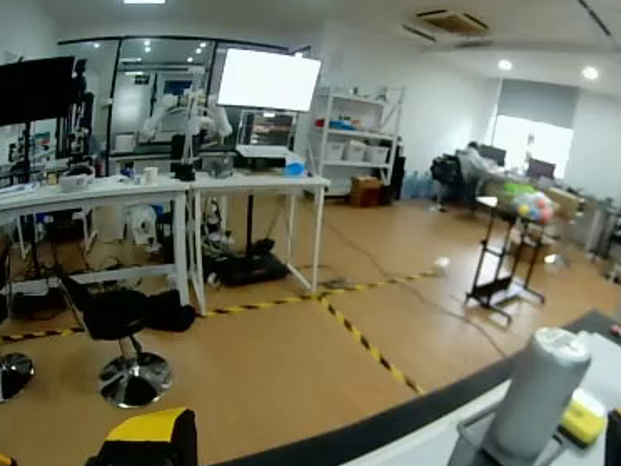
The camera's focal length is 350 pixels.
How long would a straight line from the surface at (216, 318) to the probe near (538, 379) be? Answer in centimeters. They're about 192 centimeters apart.
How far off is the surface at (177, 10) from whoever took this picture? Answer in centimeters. The surface at (177, 10) sits about 414 centimeters away.
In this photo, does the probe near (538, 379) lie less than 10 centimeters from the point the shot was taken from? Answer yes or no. no
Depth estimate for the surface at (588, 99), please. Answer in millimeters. Roughly 3566 millimeters.
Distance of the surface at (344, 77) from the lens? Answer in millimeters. Approximately 4665 millimeters.
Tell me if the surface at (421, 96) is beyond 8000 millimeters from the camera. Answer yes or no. no
